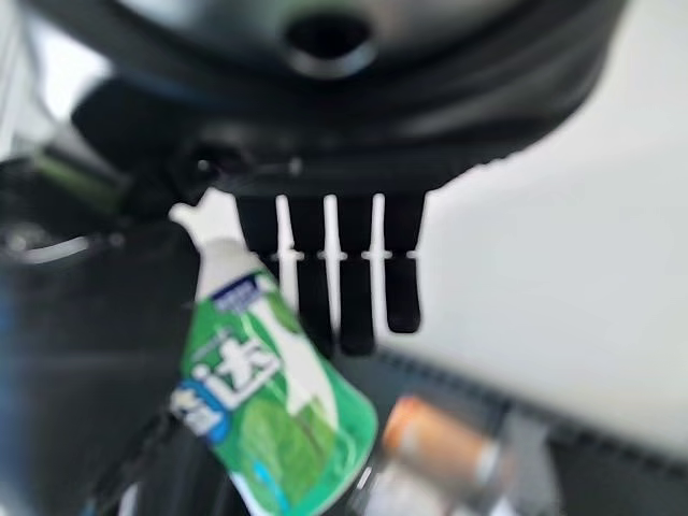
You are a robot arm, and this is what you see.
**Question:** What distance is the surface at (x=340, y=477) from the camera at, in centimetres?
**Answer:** 9.1 centimetres

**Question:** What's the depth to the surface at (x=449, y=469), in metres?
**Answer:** 0.352 metres

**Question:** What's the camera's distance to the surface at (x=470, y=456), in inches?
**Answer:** 14.3 inches

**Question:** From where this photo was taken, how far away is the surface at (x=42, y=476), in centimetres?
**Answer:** 6.2 centimetres

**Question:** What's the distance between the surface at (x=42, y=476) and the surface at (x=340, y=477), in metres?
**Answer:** 0.067 metres

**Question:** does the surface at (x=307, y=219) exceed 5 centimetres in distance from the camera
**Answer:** yes

